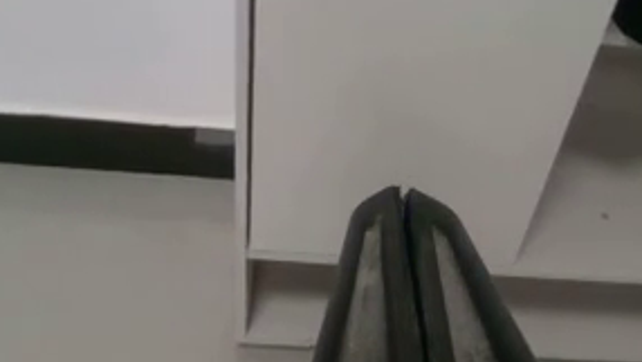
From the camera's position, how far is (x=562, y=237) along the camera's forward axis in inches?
27.35

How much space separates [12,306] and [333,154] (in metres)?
0.399

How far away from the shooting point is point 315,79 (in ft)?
1.683

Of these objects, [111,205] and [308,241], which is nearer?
[308,241]

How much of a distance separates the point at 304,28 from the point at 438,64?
0.096 meters

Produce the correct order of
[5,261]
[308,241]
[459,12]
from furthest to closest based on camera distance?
[5,261] → [308,241] → [459,12]

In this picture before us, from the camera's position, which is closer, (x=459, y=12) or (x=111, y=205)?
(x=459, y=12)

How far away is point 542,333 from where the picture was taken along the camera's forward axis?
2.445 feet

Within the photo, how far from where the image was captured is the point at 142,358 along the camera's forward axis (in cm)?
70.8

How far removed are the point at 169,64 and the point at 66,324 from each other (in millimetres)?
298

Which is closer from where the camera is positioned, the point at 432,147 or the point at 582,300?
the point at 432,147

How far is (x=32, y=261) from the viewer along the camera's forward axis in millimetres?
785

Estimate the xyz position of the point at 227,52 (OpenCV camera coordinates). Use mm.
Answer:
(-99, -136, 808)

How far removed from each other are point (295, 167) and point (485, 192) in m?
0.155

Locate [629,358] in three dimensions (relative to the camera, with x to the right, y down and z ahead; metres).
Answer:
(0.322, 0.185, 0.743)

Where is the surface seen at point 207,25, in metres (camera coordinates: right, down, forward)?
(-0.118, -0.161, 0.791)

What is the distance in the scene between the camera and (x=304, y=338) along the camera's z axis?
28.13 inches

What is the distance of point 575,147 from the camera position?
0.794m

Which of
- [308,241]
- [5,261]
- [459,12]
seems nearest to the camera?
[459,12]

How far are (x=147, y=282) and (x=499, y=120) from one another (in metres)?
0.419

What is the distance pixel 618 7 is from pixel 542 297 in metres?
0.331

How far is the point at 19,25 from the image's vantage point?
2.614 feet

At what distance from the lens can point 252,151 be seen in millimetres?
550
